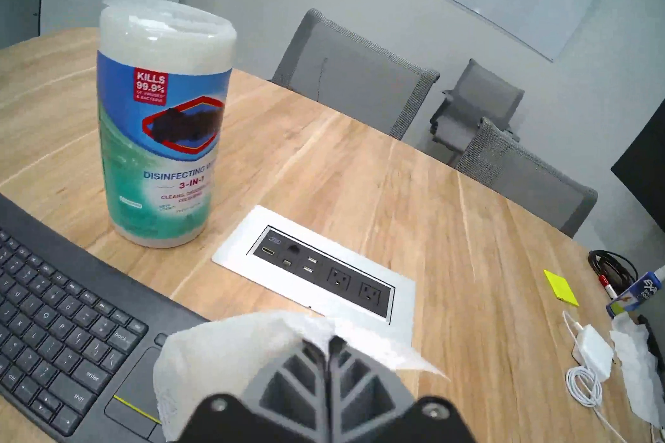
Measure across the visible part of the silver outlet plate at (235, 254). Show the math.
Actual size: about 24.8 cm
Edges: (233, 231), (413, 320)
Apparent size = sqrt((413 - 233)^2 + (320 - 231)^2) = 201 px
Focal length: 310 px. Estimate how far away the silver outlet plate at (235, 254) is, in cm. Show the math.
Depth = focal length * actual size / apparent size = 310 * 24.8 / 201 = 38.2 cm
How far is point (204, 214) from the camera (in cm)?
33.2
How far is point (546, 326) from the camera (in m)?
0.485
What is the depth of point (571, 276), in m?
0.665
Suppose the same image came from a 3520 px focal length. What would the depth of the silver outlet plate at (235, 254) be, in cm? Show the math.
Depth = focal length * actual size / apparent size = 3520 * 24.8 / 201 = 434.3 cm
